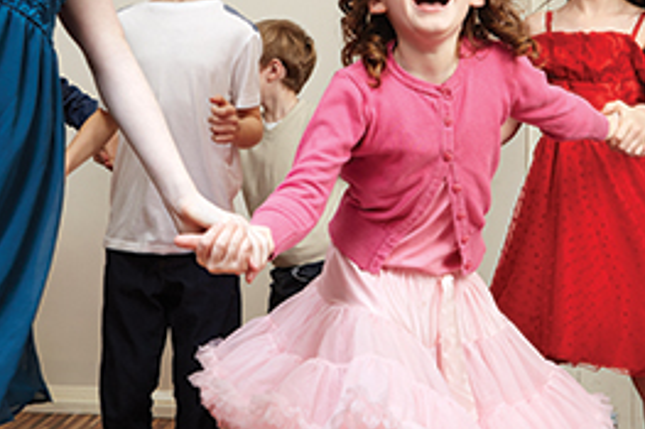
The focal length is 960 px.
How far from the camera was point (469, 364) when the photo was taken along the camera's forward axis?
1.49 metres

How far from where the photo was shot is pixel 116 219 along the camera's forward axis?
2.04 m

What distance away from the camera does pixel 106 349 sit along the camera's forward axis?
2.03m

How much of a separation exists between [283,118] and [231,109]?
59cm

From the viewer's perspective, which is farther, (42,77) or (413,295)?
(413,295)

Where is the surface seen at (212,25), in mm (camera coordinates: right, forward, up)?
(-241, 2072, 413)

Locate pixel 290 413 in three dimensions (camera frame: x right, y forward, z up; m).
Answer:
(-0.05, 1.36, -0.27)

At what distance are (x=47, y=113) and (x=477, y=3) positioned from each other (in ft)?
2.85

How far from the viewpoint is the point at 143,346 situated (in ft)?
6.57

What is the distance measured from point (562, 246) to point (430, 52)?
2.10 feet

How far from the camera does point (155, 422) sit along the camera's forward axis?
10.9 ft

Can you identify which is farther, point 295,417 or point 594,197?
point 594,197

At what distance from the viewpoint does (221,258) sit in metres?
1.12

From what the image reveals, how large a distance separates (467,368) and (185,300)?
0.73m

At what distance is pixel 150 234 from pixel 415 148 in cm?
70

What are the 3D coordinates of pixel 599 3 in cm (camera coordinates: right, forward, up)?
(63, 221, 48)

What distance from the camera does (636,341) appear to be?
77.3 inches

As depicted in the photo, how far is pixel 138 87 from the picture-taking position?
1126 millimetres

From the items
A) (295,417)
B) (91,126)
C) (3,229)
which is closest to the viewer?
(3,229)

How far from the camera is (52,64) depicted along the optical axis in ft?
3.38

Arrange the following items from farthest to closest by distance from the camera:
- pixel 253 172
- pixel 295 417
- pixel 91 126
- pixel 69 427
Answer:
pixel 69 427, pixel 253 172, pixel 91 126, pixel 295 417

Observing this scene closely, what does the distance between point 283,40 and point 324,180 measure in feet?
4.17

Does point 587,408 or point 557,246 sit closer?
point 587,408
